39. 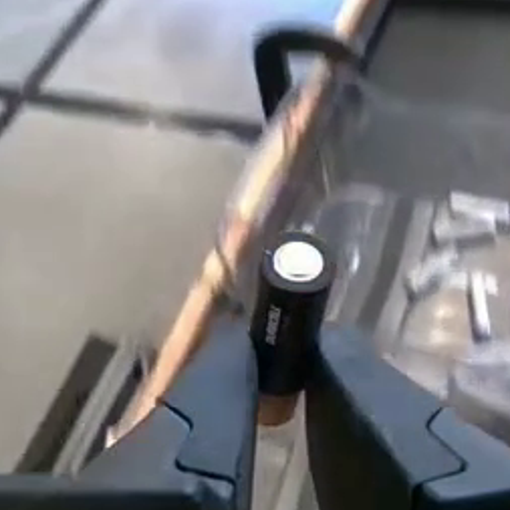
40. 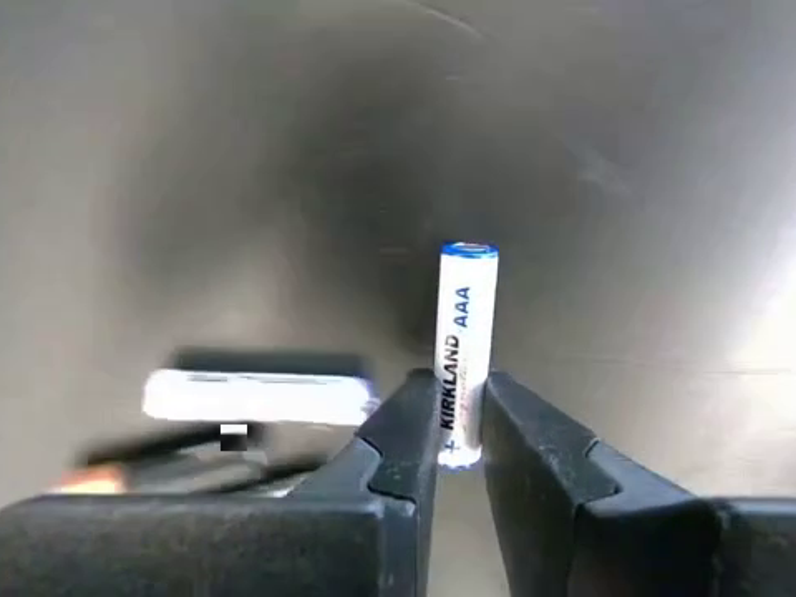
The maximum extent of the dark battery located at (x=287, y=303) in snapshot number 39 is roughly 0.025 metres.
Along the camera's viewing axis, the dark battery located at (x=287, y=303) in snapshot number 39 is 0.088 metres out.
